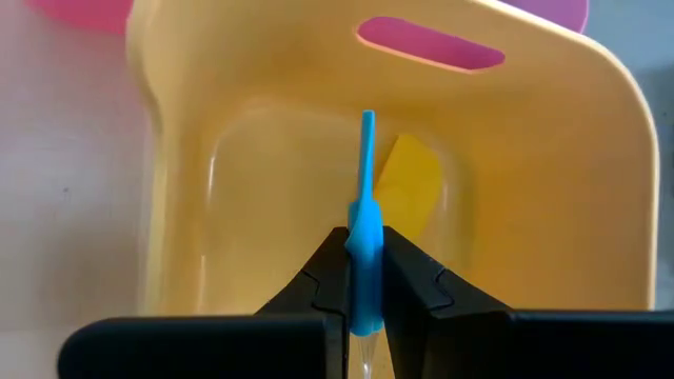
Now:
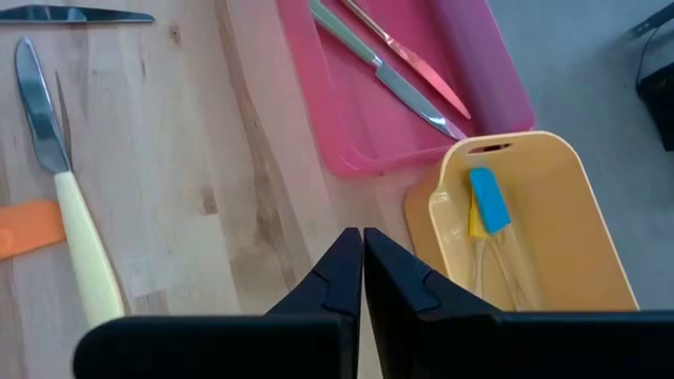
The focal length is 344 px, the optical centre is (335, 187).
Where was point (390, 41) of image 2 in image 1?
out of view
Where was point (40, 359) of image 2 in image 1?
out of view
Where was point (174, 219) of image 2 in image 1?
out of view
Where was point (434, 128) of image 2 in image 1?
out of view
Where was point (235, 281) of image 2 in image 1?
out of view
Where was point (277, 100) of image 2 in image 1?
out of view
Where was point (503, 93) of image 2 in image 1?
out of view
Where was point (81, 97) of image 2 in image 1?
out of view
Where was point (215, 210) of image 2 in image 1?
out of view
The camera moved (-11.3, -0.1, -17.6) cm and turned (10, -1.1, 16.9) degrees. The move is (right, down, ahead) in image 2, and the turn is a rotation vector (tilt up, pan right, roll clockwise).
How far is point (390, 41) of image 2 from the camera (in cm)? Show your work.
Match in image 1: out of view, so can't triangulate
Depth by eye ≈ 34.6 cm
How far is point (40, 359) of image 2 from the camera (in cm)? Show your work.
Match in image 1: out of view, so can't triangulate
Depth by eye ≈ 19.6 cm
